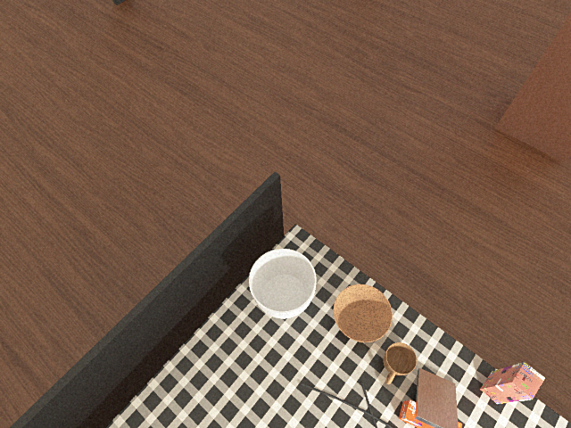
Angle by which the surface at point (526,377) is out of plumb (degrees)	90
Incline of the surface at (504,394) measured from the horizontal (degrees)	90
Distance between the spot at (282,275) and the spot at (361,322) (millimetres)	249
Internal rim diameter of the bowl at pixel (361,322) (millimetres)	144
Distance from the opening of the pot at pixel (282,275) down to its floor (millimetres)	122
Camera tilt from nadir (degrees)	30
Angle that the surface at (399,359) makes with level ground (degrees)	0
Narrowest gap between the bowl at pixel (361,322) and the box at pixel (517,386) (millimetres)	252
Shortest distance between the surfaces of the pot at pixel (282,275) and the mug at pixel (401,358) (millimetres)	215
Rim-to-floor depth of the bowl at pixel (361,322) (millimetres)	60
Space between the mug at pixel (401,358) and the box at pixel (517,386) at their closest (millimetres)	169
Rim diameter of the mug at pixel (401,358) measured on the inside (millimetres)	70
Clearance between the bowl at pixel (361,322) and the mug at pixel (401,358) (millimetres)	27
